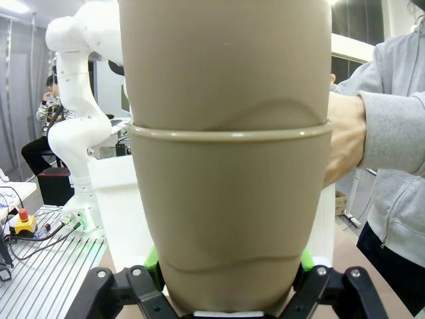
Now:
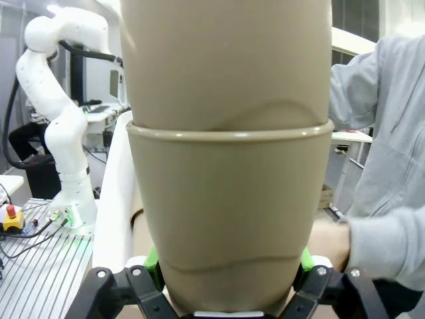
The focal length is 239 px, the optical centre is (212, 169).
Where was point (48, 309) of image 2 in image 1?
[57, 309]
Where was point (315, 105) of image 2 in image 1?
on the gripper
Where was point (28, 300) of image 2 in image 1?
[37, 300]
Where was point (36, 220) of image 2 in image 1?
[48, 225]
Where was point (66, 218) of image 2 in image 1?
[78, 222]
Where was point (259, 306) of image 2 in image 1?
on the gripper
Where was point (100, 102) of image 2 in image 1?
[113, 116]
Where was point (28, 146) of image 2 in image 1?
[41, 160]
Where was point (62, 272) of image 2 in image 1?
[73, 273]
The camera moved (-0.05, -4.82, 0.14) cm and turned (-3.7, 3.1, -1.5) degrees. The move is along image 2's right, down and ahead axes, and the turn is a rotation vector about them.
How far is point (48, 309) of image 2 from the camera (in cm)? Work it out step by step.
In image 1: (57, 309)
Lens distortion: too large to triangulate
Depth by eye ≈ 44.2 cm
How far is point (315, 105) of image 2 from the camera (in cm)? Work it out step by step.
In image 1: it moves with the camera, so can't triangulate
Depth by eye ≈ 6.2 cm
